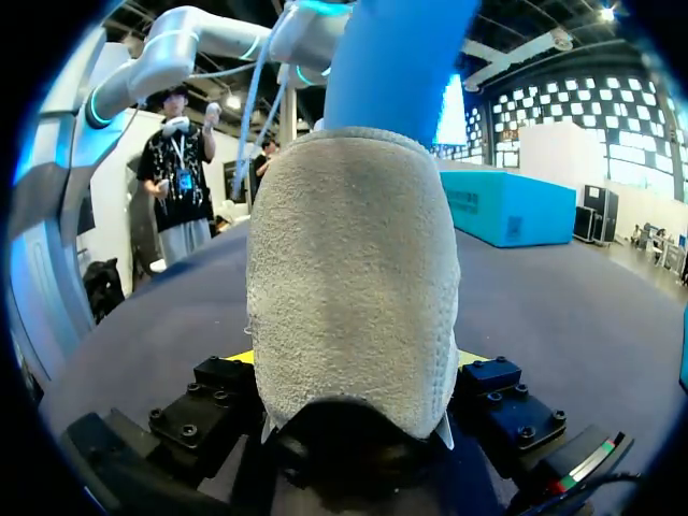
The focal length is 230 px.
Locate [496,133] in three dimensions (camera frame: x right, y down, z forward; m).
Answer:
(3.474, -3.303, 4.251)

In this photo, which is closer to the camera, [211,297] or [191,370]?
[191,370]

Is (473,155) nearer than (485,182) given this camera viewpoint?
No

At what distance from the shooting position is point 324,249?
0.197 feet

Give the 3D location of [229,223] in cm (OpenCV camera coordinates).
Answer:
(-239.3, -76.4, 366.1)

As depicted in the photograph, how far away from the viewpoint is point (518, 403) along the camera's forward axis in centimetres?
5.1

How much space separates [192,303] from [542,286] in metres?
0.430

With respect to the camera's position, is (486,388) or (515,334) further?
(515,334)

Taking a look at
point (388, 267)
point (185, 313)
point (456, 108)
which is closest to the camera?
point (388, 267)

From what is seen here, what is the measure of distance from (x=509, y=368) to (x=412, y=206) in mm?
73

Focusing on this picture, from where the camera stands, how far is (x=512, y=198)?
330mm

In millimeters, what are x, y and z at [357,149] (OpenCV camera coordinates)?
(0, -35, 63)

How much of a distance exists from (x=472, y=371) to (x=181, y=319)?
0.843 ft

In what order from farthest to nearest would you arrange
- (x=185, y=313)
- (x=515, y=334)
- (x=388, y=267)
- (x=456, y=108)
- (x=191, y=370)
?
(x=456, y=108) > (x=185, y=313) > (x=515, y=334) > (x=191, y=370) > (x=388, y=267)

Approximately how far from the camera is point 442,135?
4.608ft

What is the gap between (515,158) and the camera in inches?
157.98

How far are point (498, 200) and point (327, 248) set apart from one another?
0.403 metres

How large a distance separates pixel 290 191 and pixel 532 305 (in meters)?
0.246

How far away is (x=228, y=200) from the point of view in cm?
367.6

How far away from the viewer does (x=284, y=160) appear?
6.5 centimetres

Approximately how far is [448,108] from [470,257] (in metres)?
1.565

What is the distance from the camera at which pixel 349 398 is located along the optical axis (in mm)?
52

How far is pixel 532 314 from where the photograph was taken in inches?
6.74
